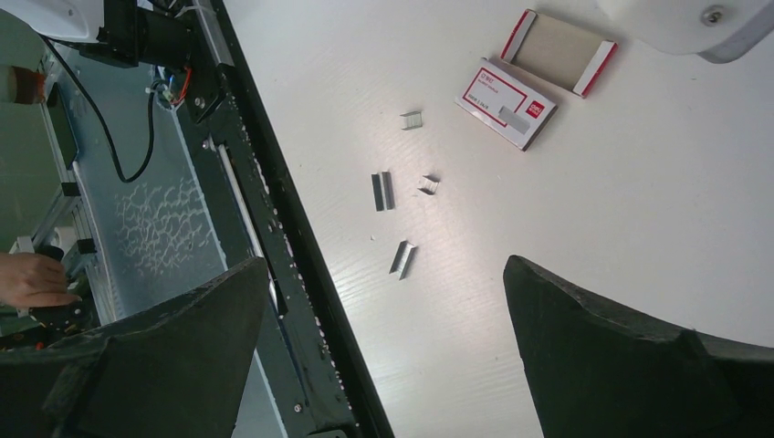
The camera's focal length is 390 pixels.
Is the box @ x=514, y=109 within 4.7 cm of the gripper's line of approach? No.
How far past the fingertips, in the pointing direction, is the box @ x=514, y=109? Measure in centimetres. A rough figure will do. Looks like 16 cm.
